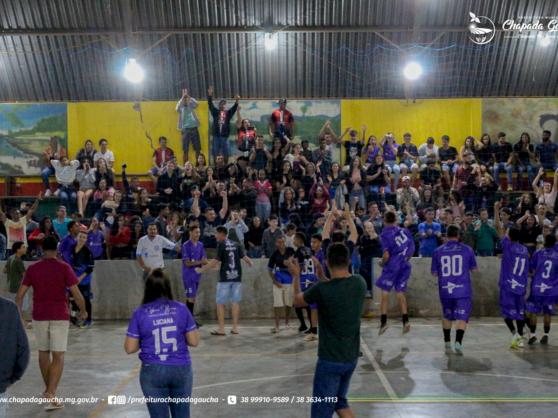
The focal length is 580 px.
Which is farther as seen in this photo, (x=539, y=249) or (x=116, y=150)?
(x=116, y=150)

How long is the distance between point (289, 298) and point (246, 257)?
1.22 meters

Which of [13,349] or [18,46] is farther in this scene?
[18,46]

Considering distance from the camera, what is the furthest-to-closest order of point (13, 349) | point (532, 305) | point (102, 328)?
point (102, 328), point (532, 305), point (13, 349)

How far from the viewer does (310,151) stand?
16.4 metres

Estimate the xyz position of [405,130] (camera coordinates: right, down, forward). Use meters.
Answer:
(4.13, -2.55, 18.91)

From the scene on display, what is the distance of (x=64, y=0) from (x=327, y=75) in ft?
29.8

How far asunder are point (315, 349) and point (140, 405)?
3.64m

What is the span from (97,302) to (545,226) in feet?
33.5

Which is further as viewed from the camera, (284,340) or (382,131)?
(382,131)

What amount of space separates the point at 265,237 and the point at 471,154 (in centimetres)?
666

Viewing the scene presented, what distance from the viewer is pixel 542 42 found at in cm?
1989

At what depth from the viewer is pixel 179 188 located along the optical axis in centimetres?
1532

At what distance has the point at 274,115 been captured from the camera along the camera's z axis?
17.3 meters

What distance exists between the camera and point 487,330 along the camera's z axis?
1143cm

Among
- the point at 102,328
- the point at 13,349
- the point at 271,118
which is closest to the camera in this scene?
the point at 13,349

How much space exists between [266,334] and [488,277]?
5.59m

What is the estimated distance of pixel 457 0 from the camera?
19228mm

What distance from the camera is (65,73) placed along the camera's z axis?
67.2 ft

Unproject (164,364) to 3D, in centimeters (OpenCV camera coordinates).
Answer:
(-92, 125, 466)

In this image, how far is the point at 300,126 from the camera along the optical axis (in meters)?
18.7

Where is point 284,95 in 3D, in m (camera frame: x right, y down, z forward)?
(0.20, -4.06, 20.75)

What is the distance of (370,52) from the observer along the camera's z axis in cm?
2010
